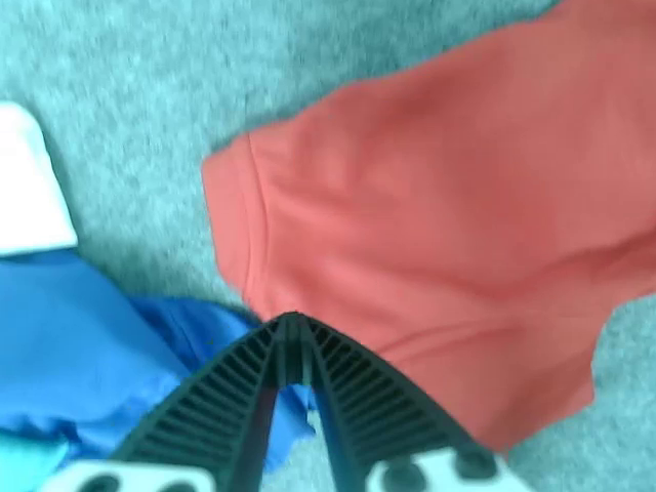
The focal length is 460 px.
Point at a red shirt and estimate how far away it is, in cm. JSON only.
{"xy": [441, 205], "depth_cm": 22.4}
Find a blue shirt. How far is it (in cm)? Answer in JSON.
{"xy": [72, 350], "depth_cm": 19.0}
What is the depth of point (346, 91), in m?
0.216
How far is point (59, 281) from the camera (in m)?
0.208
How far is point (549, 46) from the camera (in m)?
0.207
